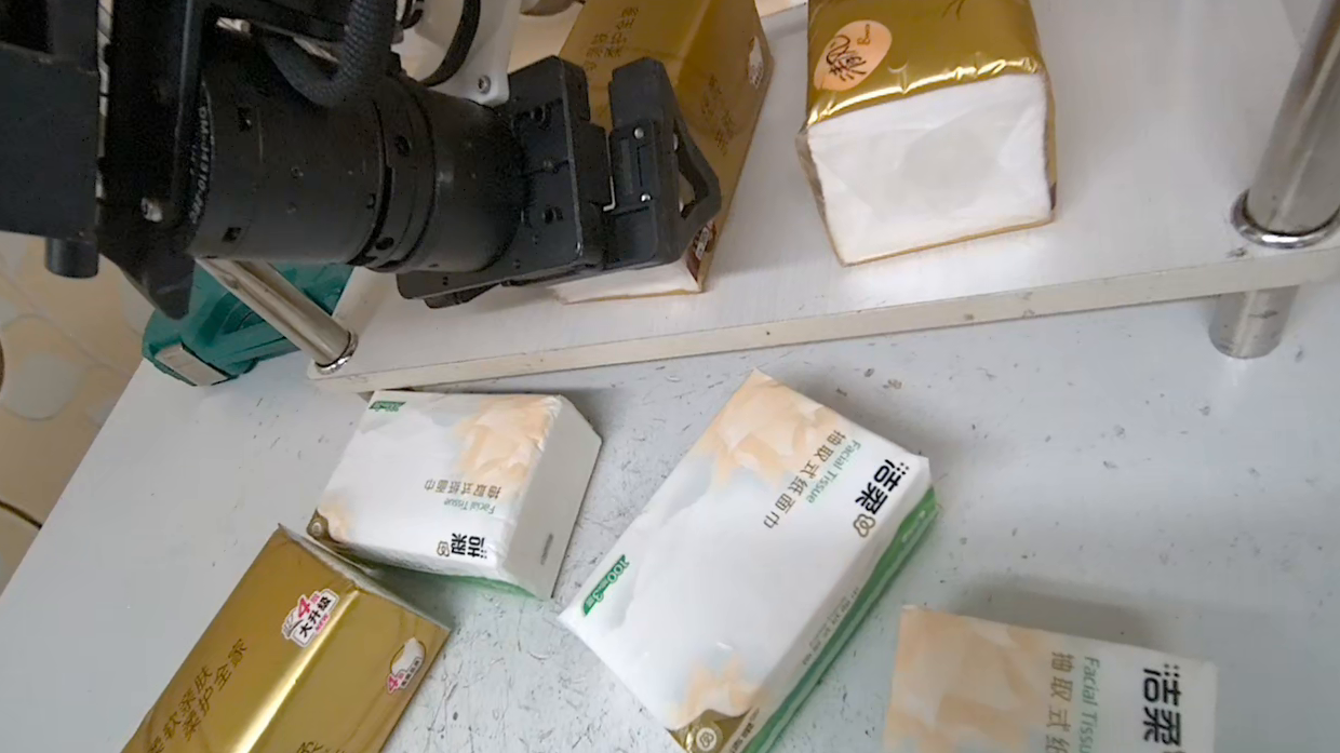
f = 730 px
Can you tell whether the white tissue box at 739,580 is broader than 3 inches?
Yes.
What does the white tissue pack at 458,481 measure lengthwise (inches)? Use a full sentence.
The real-world length of the white tissue pack at 458,481 comes to approximately 5.5 inches.
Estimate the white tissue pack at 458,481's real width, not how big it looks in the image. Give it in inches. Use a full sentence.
The white tissue pack at 458,481 has a width of 3.5 inches.
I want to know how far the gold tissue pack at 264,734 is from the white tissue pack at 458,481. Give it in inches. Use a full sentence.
A straight line from the gold tissue pack at 264,734 to the white tissue pack at 458,481 would be 5.2 inches long.
